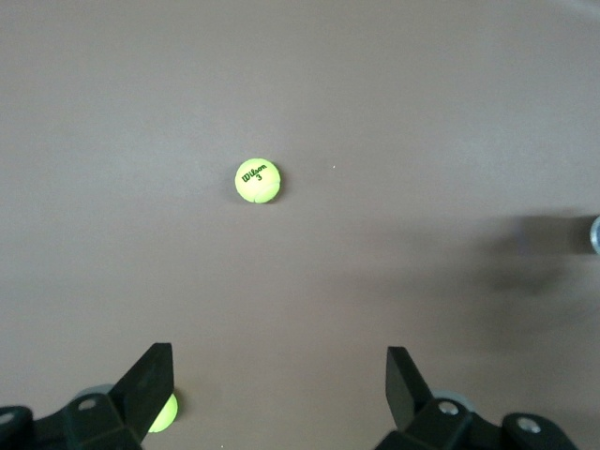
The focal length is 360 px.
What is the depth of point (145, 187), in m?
0.598
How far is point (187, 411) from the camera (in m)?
0.639
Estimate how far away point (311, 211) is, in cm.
59.9
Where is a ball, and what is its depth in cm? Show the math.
Position in the image: (257, 177)
Edges: (235, 180), (280, 180)
Apparent size = 280 - 235 = 45 px
True size ~ 6.7 cm
Distance from the camera = focal length * true size / apparent size = 360 * 6.7 / 45 = 53.6 cm
